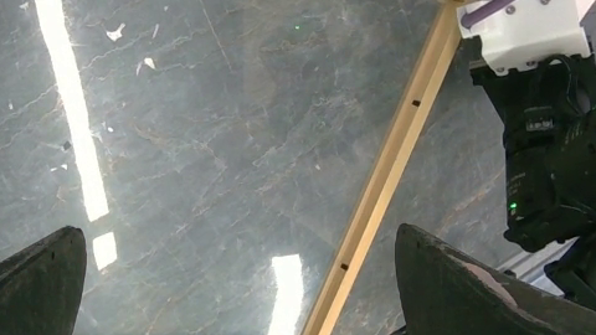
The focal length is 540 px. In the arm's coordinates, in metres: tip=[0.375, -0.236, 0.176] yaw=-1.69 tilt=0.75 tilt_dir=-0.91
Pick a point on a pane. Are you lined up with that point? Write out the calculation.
Pane: at (40, 53)
Where the gripper would land if lowered vertically: (64, 107)
Error right in the picture ~ -0.009 m
Error up in the picture ~ 0.029 m
Picture right, in the arm's axes = (cos(yaw), sin(yaw)) = (cos(-1.69), sin(-1.69)) = (-0.119, -0.993)
Picture up, in the arm's axes = (-sin(yaw), cos(yaw)) = (0.993, -0.119)
Move = error right * picture right + error up * picture up = -0.009 * (-0.119, -0.993) + 0.029 * (0.993, -0.119) = (0.030, 0.005) m
Target = tip + move = (0.375, -0.236) + (0.030, 0.005) = (0.405, -0.231) m
Distance to move = sqrt(0.030**2 + 0.005**2) = 0.030 m
Lined up (within 0.02 m)? 0.030 >= 0.02, so no
